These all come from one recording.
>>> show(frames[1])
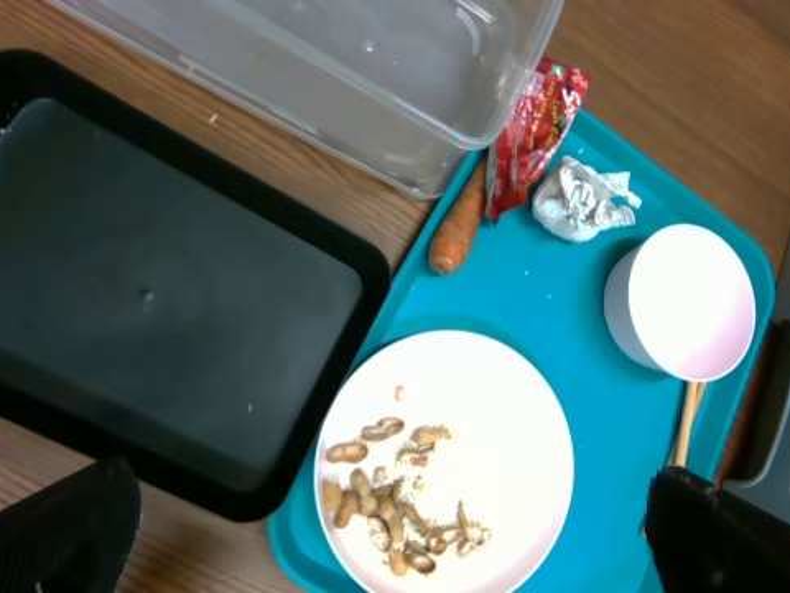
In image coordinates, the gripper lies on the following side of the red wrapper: left.
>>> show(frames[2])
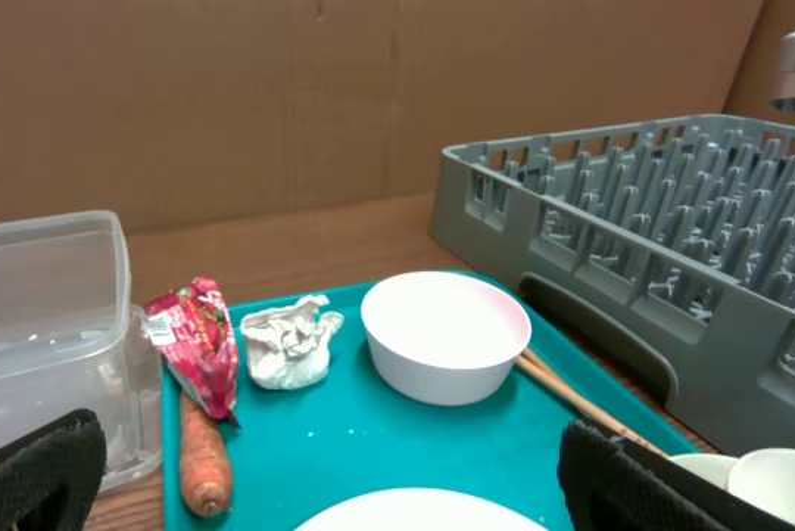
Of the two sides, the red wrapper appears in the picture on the left.
